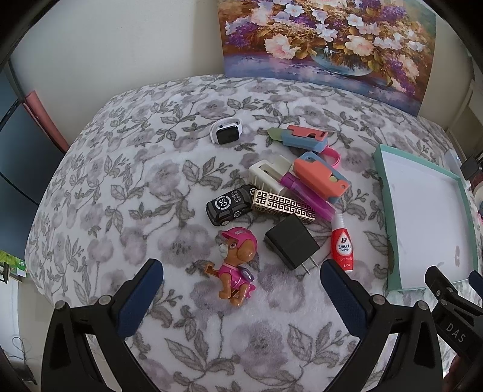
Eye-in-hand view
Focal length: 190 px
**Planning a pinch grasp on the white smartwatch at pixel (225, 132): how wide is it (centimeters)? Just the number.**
5.7

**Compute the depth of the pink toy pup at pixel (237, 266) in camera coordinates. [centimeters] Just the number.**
19.1

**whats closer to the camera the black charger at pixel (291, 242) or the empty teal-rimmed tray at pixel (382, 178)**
black charger

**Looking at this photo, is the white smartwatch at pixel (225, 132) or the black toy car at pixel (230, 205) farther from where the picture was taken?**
white smartwatch

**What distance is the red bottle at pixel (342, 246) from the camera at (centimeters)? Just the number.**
19.0

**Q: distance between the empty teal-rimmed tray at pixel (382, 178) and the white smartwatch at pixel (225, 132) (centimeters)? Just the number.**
26.3

